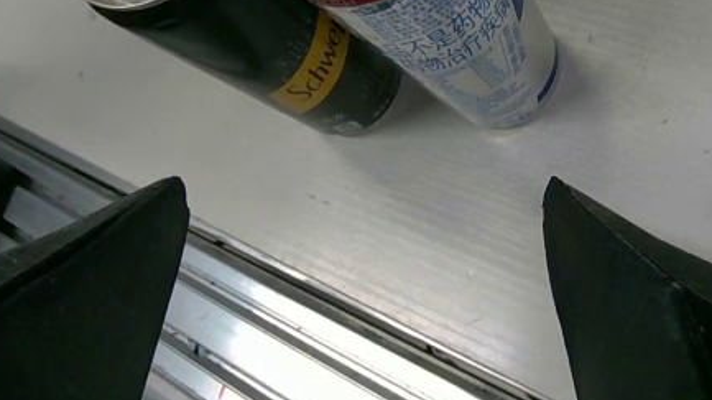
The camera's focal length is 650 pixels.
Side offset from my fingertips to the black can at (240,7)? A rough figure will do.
Left by 4 cm.
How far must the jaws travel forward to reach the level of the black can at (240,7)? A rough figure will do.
~7 cm.
